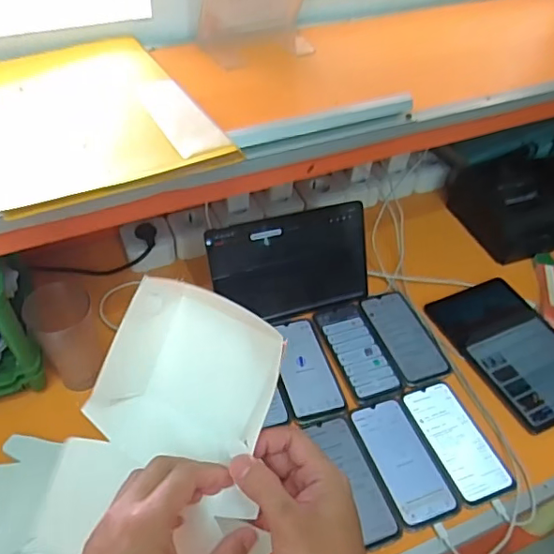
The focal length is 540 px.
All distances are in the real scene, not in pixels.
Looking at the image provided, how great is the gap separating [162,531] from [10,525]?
423mm

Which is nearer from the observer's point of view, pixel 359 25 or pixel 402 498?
pixel 402 498

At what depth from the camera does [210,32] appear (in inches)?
31.08

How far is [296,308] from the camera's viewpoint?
0.84 m

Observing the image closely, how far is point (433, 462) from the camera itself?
2.289 feet

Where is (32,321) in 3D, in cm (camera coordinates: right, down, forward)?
(-30.2, 5.6, 65.6)

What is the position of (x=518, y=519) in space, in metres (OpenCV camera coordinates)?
(0.296, 0.297, 0.654)

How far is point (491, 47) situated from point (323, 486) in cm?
74.8

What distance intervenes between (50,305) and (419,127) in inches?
20.18

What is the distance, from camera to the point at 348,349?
0.81 m

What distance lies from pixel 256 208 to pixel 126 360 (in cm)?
59.0

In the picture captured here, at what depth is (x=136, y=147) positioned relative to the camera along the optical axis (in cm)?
55.1

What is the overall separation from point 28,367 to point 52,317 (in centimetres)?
7.9

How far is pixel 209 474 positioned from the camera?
1.183ft

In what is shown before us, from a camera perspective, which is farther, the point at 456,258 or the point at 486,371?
the point at 456,258

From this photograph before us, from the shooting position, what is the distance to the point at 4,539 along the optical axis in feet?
2.01

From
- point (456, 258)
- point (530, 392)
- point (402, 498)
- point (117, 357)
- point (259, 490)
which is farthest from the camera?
point (456, 258)

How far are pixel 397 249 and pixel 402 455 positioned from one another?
375mm

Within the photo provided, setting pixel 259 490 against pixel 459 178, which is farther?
pixel 459 178

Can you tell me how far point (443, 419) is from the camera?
735 mm

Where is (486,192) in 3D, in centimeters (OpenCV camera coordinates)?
(37.9, -15.2, 98.6)

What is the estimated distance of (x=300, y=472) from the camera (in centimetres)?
35.7

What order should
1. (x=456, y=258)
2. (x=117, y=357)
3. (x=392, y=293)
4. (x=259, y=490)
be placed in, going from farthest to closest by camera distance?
(x=456, y=258) > (x=392, y=293) > (x=117, y=357) > (x=259, y=490)
